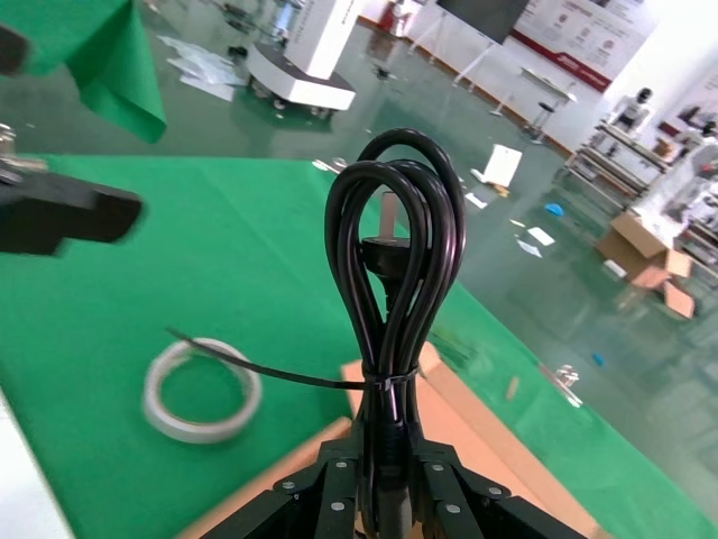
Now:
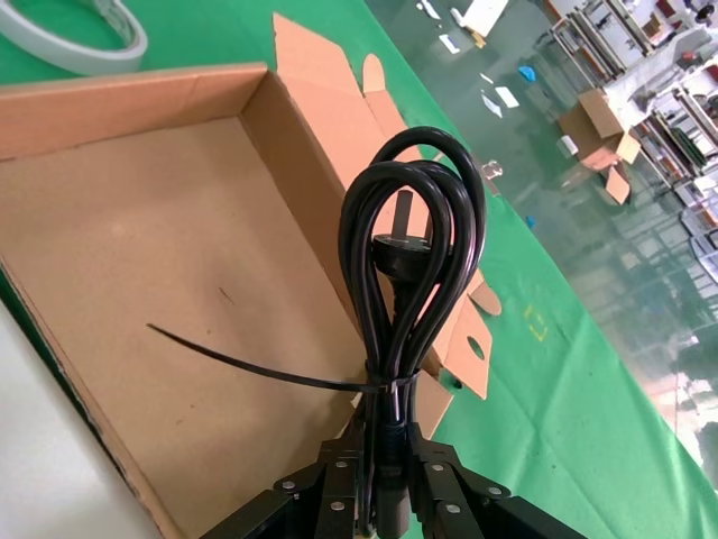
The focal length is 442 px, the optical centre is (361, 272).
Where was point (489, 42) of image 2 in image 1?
[511, 189]
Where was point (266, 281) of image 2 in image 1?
out of view
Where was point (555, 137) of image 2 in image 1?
[598, 263]
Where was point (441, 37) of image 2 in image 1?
[467, 196]
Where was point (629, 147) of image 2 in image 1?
[678, 261]
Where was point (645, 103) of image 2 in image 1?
[679, 215]
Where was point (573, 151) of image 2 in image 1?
[621, 273]
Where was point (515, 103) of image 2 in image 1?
[551, 240]
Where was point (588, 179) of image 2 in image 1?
[644, 298]
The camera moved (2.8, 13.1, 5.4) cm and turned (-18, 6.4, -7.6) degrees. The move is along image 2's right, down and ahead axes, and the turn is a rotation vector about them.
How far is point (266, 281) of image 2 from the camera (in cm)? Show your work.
Same point in image 1: out of view, so can't triangulate
Depth ≈ 31.1 cm
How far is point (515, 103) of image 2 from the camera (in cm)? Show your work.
Same point in image 1: (551, 240)
Lens distortion: small
Without the rotation = (551, 240) rotated by (18, -6.4, 7.6) degrees = (517, 121)
Parallax in y = 121 − 103 = 18 px
Pixels from centre = 121 − 272 = -151 px
Depth = (focal length × move down − pixels from centre × move ahead) / parallax = (442 × 13.1 − (-151) × 5.4) / 18 = (5790.2 − (-815.4)) / 18 = 6605.6 / 18 = 367.0 cm
